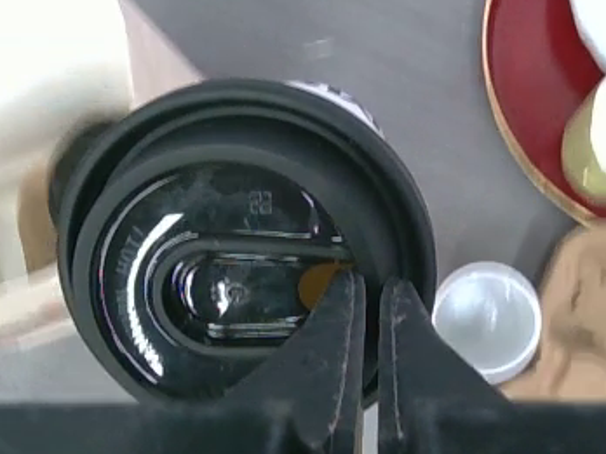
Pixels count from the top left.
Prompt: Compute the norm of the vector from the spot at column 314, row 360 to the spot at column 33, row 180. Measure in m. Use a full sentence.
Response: The segment joining the spot at column 314, row 360 and the spot at column 33, row 180 has a length of 0.467 meters.

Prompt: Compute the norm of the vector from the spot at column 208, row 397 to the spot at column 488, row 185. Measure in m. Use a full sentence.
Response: The segment joining the spot at column 208, row 397 and the spot at column 488, row 185 has a length of 0.389 meters.

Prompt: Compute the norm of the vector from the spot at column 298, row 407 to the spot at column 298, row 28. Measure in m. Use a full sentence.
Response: The segment joining the spot at column 298, row 407 and the spot at column 298, row 28 has a length of 0.488 meters.

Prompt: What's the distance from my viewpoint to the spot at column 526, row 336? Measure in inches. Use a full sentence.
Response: The camera sees the spot at column 526, row 336 at a depth of 16.1 inches.

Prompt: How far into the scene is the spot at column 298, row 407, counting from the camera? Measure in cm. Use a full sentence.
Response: From where the picture was taken, the spot at column 298, row 407 is about 7.9 centimeters away.

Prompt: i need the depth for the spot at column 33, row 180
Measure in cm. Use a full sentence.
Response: The camera is separated from the spot at column 33, row 180 by 51.6 centimeters.

